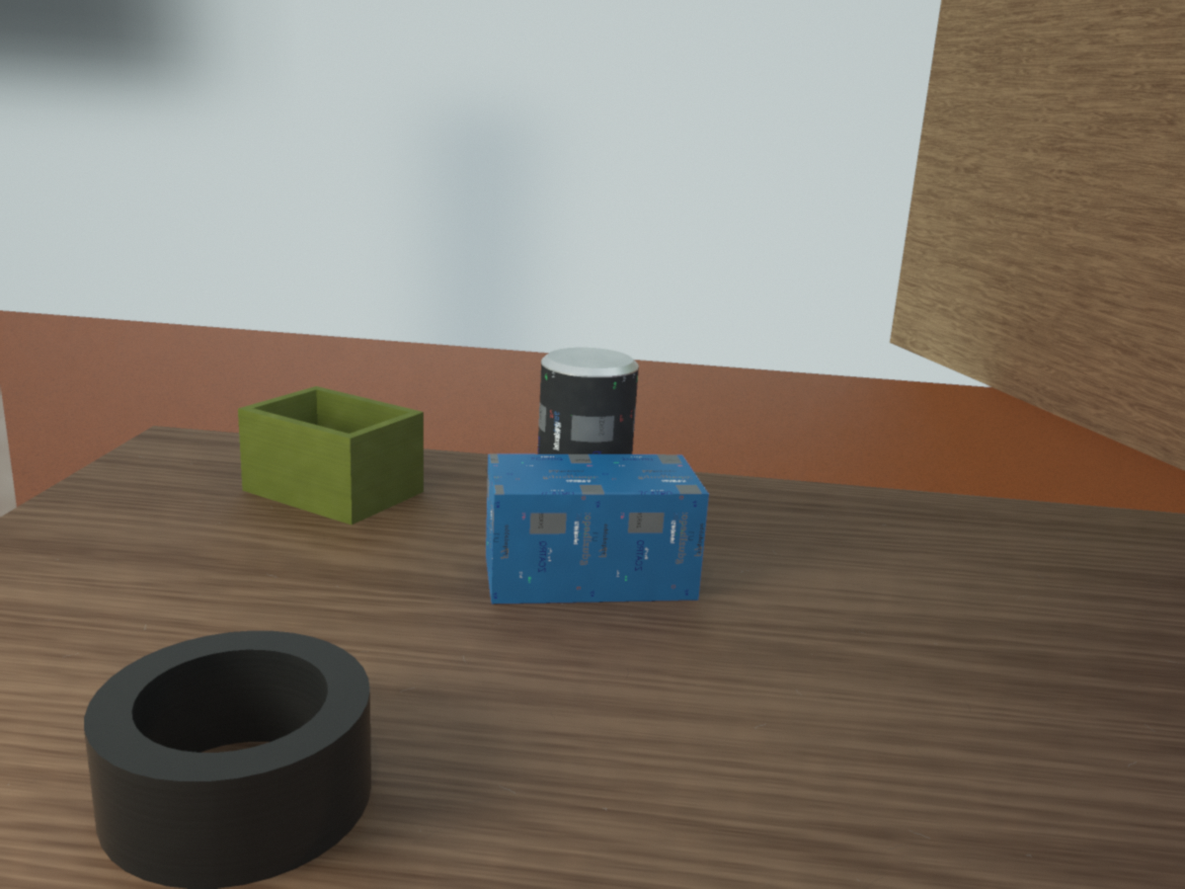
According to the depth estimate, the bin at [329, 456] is 70.6 cm from the camera.
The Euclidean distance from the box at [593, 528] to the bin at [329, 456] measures 21.1 cm.
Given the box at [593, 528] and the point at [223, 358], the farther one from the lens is the point at [223, 358].
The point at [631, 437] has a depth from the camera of 70.4 cm.
